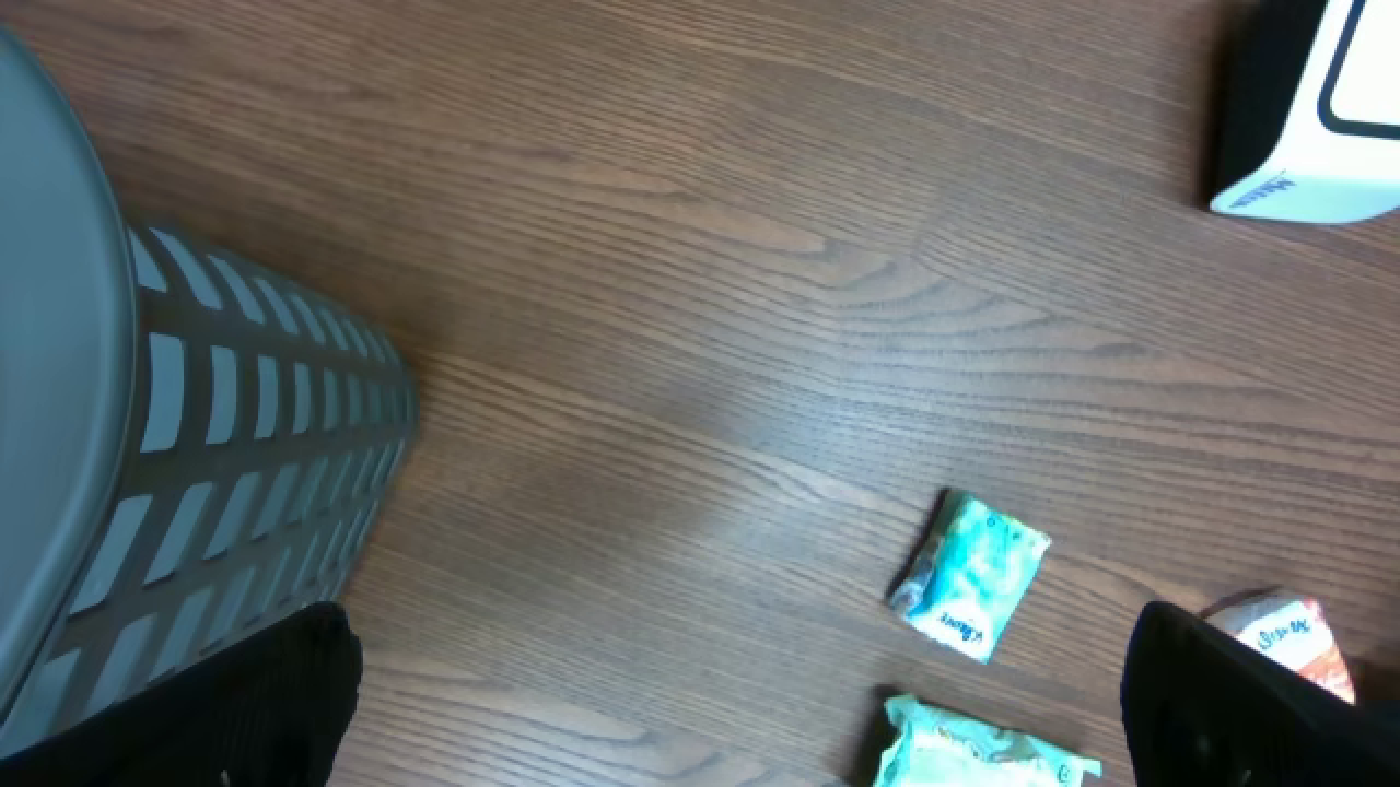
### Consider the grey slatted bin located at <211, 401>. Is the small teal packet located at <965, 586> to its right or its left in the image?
Right.

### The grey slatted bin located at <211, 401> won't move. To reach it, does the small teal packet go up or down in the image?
Up.

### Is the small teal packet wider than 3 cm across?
Yes.

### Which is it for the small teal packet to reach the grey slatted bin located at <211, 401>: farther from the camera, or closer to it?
Closer.

